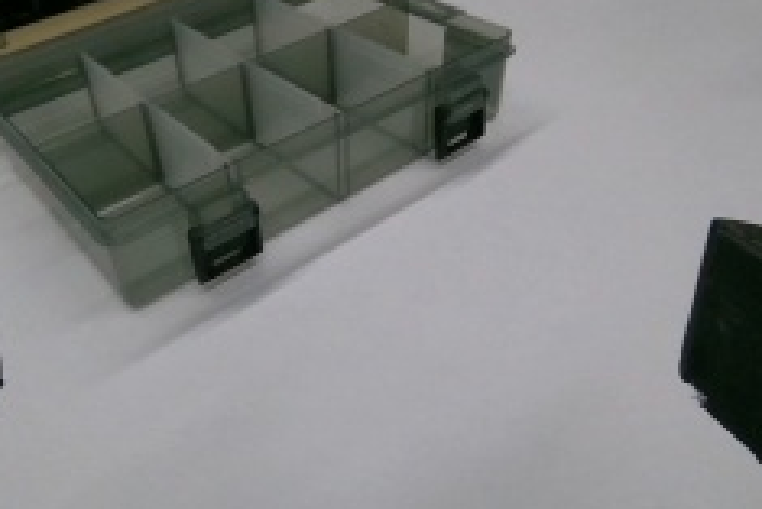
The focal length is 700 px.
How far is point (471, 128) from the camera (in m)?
0.298
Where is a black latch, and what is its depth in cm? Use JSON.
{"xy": [228, 238], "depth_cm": 24.1}
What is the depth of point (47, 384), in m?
0.221
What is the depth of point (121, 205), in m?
0.292
